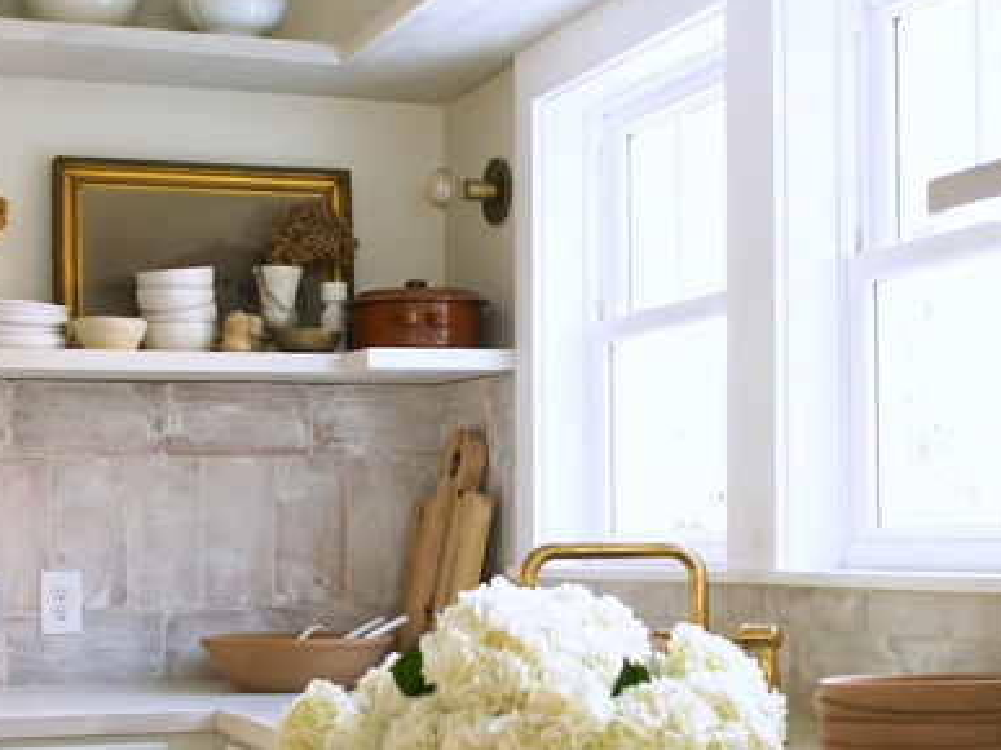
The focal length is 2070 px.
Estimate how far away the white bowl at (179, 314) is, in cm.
384.0
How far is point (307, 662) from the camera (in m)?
3.65
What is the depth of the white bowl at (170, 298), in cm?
382.8
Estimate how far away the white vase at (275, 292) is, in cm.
392.2
